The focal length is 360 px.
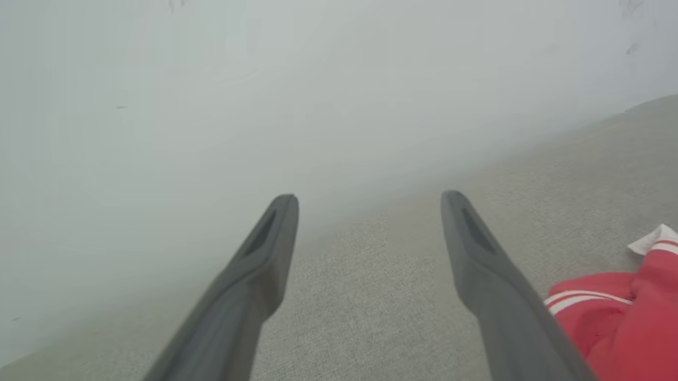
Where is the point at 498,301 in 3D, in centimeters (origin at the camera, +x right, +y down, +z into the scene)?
(3.1, 2.2, 6.8)

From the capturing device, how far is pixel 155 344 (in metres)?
0.34

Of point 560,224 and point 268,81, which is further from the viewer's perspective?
point 268,81

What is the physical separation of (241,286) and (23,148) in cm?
51.2

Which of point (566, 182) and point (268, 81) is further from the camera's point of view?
point (268, 81)

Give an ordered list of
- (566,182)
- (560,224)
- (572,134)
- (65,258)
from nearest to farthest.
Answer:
(560,224) < (566,182) < (65,258) < (572,134)

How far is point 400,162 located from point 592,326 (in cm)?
43.4

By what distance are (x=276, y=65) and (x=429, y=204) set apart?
0.27 meters

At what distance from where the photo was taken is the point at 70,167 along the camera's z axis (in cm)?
47.5

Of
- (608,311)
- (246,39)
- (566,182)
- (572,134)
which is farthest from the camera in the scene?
(572,134)

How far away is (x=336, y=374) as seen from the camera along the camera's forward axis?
263 millimetres

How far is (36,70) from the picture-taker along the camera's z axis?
0.42m

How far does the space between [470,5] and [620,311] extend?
1.553ft

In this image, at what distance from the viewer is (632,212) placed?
1.034 feet

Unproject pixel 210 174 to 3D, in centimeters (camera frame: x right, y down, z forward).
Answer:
(-17.4, -2.3, 52.3)

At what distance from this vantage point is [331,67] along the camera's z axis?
49.7 centimetres

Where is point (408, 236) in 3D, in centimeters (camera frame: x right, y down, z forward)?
(7.3, 4.8, 37.2)

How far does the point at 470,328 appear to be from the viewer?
26.2cm

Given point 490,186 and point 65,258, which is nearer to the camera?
point 490,186

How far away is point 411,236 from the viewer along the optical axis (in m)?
0.37

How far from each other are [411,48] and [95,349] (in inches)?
19.89

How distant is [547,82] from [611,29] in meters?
0.16

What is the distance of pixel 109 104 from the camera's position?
1.490ft
